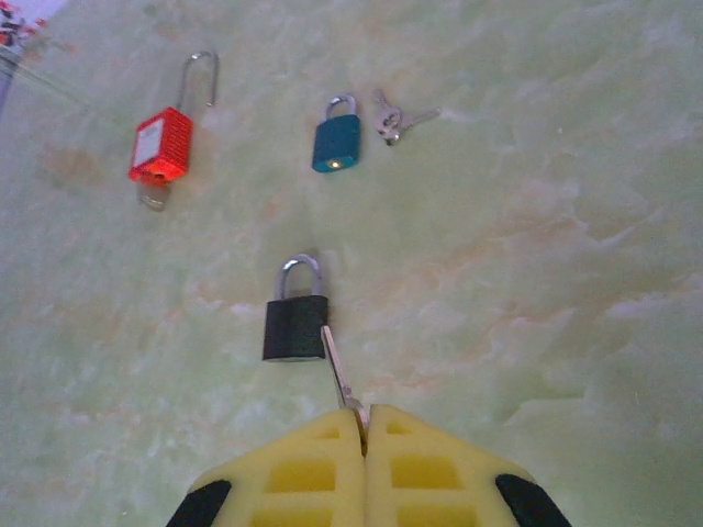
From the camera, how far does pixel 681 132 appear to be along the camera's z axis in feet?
0.464

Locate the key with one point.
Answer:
(339,376)

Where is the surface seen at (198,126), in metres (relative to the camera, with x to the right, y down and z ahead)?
(-0.112, -0.098, 0.304)

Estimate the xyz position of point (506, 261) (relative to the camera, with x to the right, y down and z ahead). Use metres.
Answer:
(0.057, -0.001, 0.161)

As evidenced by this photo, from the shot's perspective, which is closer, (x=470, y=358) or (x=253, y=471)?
(x=253, y=471)

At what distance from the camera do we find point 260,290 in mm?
226

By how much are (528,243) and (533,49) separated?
86 mm

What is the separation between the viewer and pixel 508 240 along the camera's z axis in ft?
0.534

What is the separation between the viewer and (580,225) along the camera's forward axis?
0.150 meters

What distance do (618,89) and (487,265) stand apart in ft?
0.263

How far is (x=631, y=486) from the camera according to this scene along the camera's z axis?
12.3cm

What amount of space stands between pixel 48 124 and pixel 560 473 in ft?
1.902

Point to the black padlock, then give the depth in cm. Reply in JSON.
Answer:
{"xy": [296, 326], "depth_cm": 19.1}

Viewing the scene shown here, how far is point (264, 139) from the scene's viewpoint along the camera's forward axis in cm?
25.9

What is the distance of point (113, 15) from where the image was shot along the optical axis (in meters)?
0.462

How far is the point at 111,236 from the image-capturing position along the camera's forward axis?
32.9 cm

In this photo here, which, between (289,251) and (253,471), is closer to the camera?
(253,471)

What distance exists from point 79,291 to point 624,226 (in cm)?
36.1

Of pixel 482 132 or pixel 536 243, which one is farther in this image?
pixel 482 132
